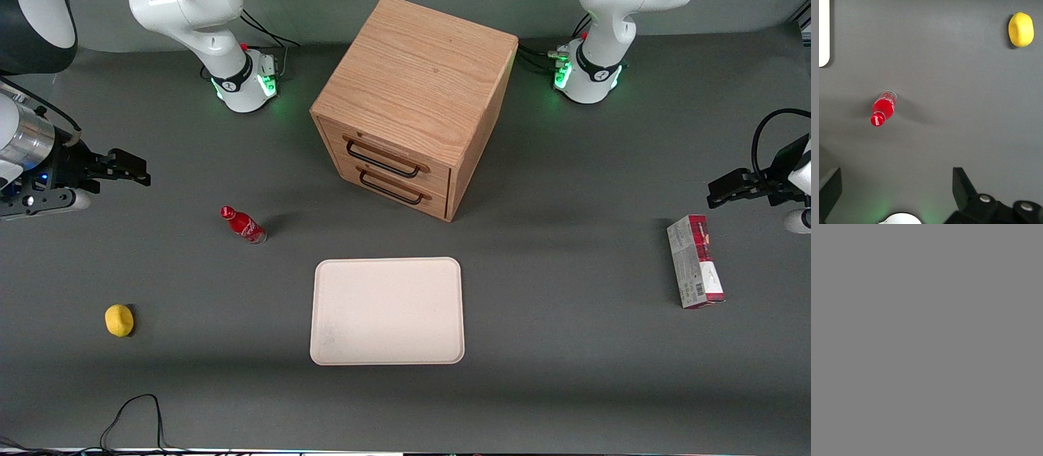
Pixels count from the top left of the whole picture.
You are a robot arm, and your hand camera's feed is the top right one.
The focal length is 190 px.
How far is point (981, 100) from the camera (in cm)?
57.0
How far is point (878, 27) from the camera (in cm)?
52.1
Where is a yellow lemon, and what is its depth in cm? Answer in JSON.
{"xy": [1020, 29], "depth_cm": 47.1}
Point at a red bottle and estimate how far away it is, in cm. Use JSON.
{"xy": [882, 108], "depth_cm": 42.9}
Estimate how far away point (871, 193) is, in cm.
67.5
